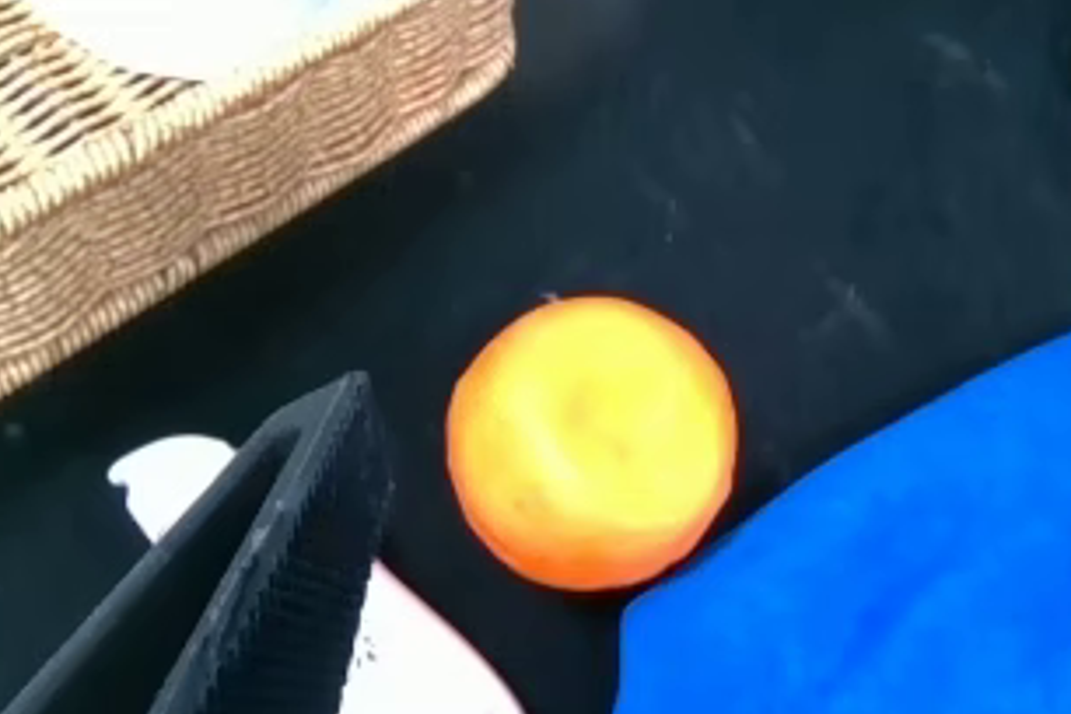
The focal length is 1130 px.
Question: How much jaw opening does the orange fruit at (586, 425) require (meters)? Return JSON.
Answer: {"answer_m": 0.069}

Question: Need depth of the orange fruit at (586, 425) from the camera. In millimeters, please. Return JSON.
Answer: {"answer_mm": 270}

